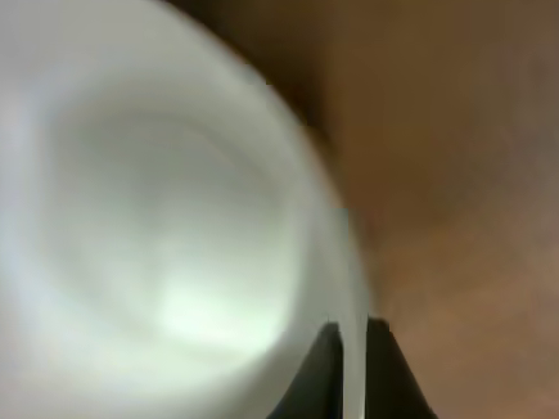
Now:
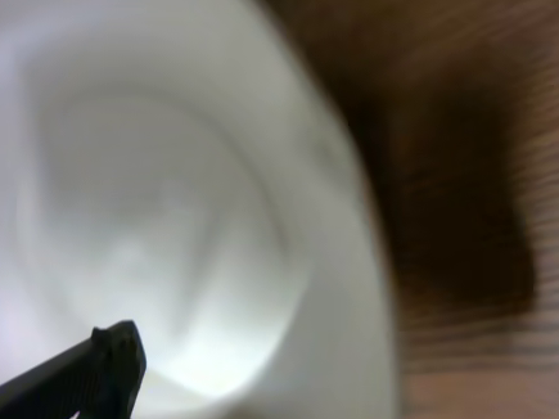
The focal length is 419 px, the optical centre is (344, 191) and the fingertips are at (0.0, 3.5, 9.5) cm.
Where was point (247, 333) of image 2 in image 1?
[257, 287]
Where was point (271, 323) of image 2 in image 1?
[274, 271]
